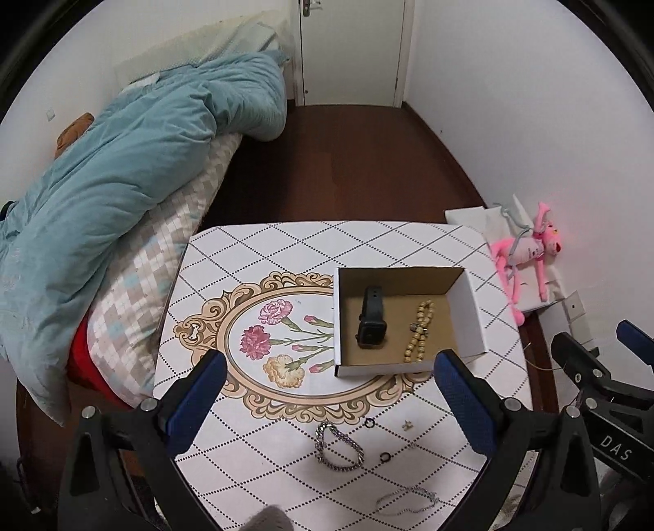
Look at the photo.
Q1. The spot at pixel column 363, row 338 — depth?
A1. 0.297 m or so.

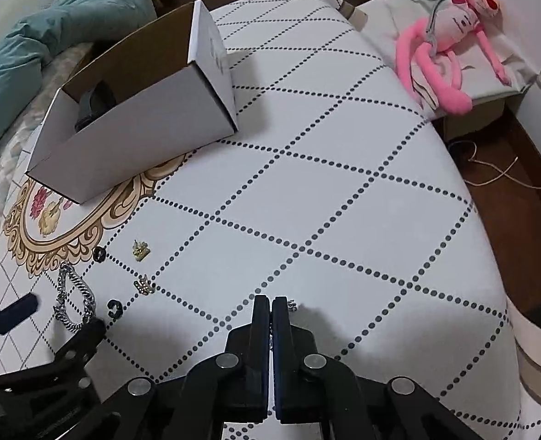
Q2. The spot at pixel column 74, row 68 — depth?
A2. 0.592 m or so.

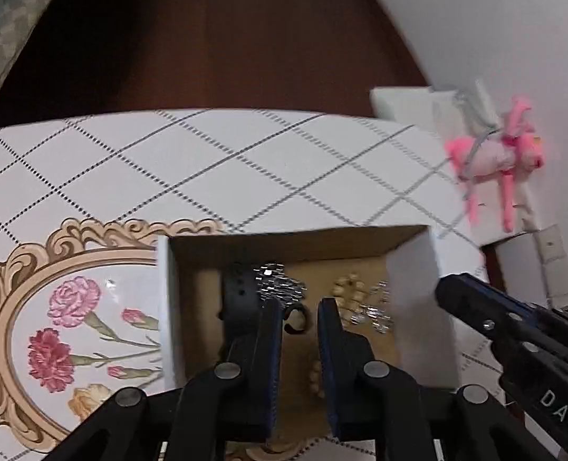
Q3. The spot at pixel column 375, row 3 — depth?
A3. 1.143 m or so.

